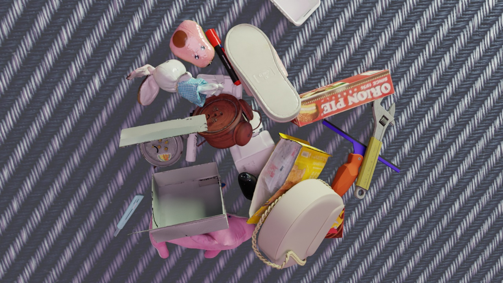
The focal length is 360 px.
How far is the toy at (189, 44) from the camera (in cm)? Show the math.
Edges: (172, 34), (214, 56)
Actual size across the view ~ 10.9 cm
Apparent size = sqrt((214 - 172)**2 + (56 - 34)**2) = 47 px
Depth = focal length * actual size / apparent size = 360 * 10.9 / 47 = 83.5 cm
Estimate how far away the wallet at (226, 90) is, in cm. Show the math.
Edges: (200, 74), (240, 99)
Actual size across the view ~ 11.3 cm
Apparent size = sqrt((240 - 200)**2 + (99 - 74)**2) = 47 px
Depth = focal length * actual size / apparent size = 360 * 11.3 / 47 = 86.6 cm
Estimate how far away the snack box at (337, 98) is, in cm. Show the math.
Edges: (291, 121), (393, 86)
Actual size across the view ~ 25.4 cm
Apparent size = sqrt((393 - 291)**2 + (121 - 86)**2) = 108 px
Depth = focal length * actual size / apparent size = 360 * 25.4 / 108 = 84.7 cm
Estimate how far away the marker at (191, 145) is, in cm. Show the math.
Edges: (193, 133), (190, 162)
Actual size across the view ~ 7.1 cm
Apparent size = sqrt((193 - 190)**2 + (162 - 133)**2) = 29 px
Depth = focal length * actual size / apparent size = 360 * 7.1 / 29 = 88.1 cm
